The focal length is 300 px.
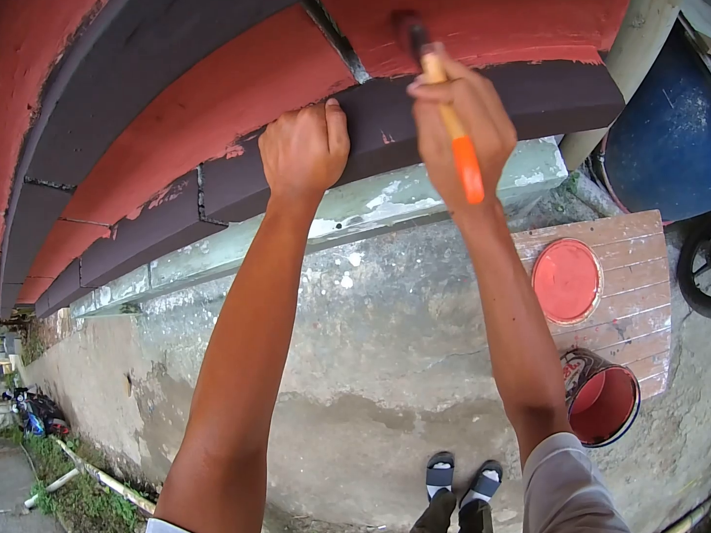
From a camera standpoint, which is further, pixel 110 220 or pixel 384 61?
pixel 110 220

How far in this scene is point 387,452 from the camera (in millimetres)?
1065

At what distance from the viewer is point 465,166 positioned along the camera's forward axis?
201 mm

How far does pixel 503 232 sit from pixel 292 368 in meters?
1.169

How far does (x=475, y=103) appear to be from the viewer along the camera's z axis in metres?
0.181

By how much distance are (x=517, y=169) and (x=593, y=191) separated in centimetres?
61.9

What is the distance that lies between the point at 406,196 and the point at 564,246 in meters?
0.353

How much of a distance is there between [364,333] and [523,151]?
0.854 m

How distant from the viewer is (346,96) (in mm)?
327

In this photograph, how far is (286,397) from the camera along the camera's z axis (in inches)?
49.50

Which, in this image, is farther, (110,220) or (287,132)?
(110,220)

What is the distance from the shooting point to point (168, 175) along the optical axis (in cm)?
42.4

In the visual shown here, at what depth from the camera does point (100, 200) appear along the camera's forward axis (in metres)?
0.415

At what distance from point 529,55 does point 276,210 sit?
354 mm

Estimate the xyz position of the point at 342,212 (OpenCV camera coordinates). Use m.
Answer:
(-0.026, -0.114, 0.624)

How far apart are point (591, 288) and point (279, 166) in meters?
0.629

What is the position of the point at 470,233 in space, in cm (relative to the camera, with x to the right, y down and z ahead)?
(10.6, -3.1, 26.3)

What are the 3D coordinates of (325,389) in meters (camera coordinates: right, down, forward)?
(-0.124, 0.515, 1.184)

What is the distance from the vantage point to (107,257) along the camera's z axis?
1.770 feet

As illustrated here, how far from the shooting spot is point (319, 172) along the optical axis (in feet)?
0.998
